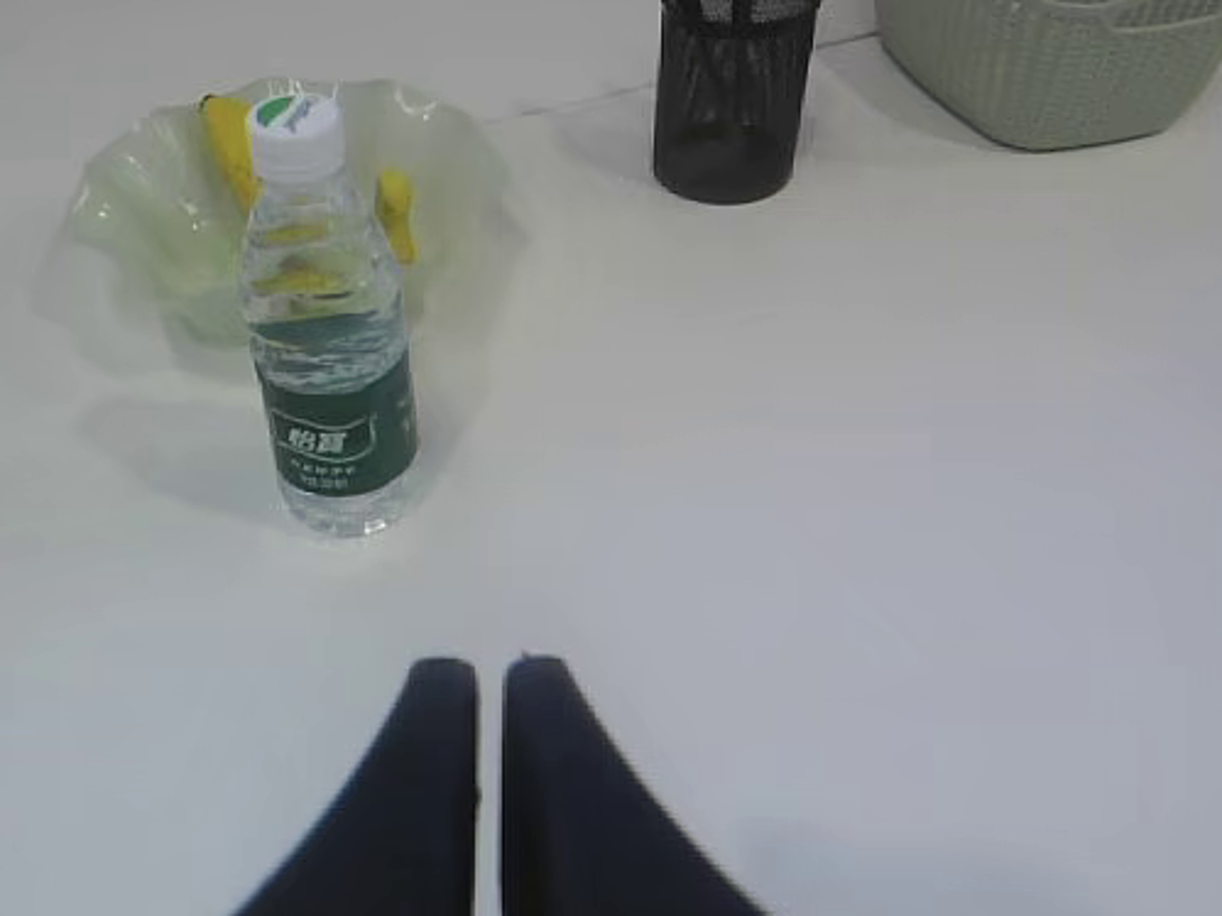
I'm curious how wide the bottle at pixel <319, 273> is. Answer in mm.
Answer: 55
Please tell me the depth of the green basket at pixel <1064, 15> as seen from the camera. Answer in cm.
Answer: 62.7
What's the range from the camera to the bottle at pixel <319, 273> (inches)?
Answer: 16.2
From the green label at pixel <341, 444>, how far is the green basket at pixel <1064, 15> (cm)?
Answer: 45.2
